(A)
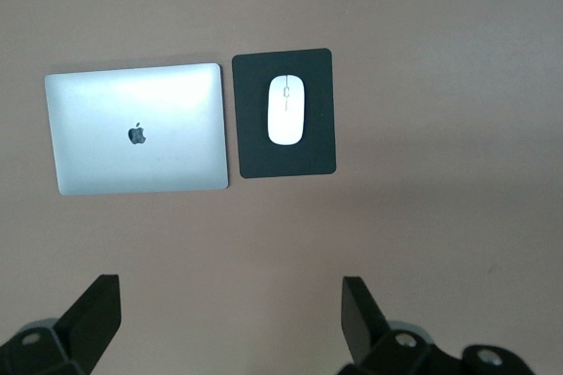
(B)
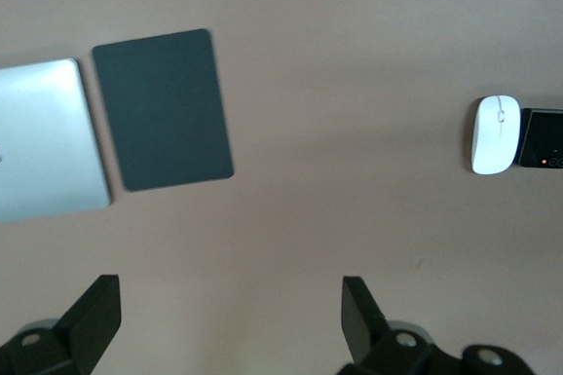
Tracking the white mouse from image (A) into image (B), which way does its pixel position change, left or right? right
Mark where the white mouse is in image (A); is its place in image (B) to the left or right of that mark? right
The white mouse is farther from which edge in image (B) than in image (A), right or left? left
